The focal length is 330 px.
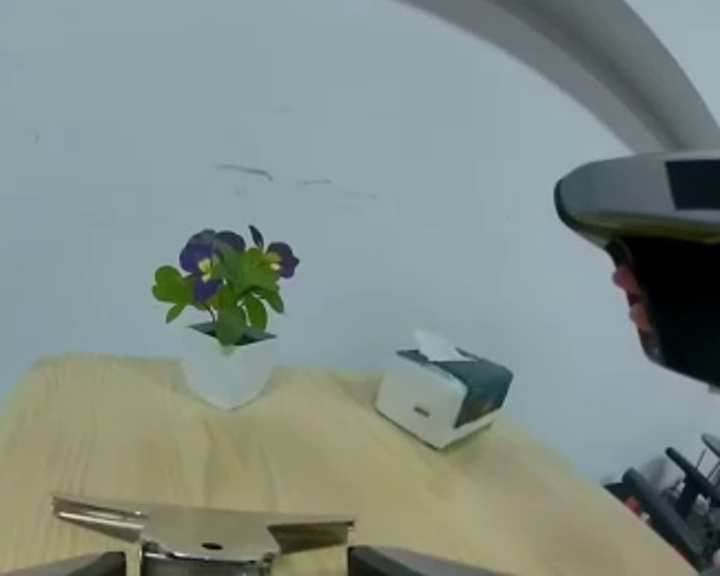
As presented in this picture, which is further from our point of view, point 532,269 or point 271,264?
point 532,269

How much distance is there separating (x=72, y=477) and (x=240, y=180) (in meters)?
0.421

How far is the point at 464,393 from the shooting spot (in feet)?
1.031

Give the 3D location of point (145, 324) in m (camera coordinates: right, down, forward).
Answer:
(-0.310, 0.042, 0.423)

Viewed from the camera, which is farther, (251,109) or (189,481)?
(251,109)

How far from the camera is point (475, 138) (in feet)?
1.935

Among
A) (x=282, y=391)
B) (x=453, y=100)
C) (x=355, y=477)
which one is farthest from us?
(x=453, y=100)

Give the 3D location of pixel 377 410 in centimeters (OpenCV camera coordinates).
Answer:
(2.5, 13.5, 37.1)

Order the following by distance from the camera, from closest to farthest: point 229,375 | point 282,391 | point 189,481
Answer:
point 189,481 → point 229,375 → point 282,391

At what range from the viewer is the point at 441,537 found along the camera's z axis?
7.93 inches

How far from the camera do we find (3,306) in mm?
322

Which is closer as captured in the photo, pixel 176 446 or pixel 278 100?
pixel 176 446

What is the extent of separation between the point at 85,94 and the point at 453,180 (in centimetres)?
56.0

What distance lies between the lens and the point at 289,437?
0.269 m

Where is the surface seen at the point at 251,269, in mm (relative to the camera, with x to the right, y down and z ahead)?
(-87, -18, 271)

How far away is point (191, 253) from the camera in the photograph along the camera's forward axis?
25.9 centimetres

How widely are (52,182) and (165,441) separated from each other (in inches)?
16.41

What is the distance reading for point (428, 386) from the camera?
0.326 metres

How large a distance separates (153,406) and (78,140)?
394mm

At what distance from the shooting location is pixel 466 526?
221 millimetres

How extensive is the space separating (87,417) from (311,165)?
0.434m

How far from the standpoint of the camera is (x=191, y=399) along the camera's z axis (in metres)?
0.279

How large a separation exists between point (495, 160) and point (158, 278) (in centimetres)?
57.8
